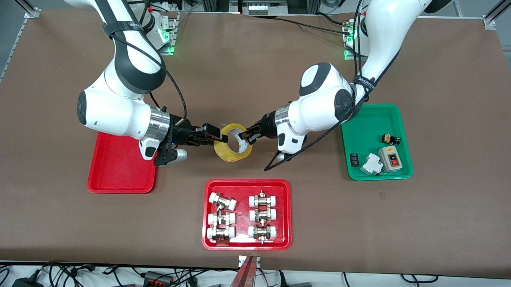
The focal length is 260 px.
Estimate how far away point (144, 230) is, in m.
1.001
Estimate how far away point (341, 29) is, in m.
1.302
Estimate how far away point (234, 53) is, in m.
1.258
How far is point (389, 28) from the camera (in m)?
0.588
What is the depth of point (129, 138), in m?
1.124
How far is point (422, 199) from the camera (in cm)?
104.1
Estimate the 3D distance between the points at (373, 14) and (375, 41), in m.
0.064
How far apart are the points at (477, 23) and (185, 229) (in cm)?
171.9
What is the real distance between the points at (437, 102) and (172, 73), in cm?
123.0
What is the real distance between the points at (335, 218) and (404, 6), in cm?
74.6
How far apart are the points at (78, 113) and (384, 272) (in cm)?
108.2
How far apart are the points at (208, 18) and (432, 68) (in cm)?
112.8
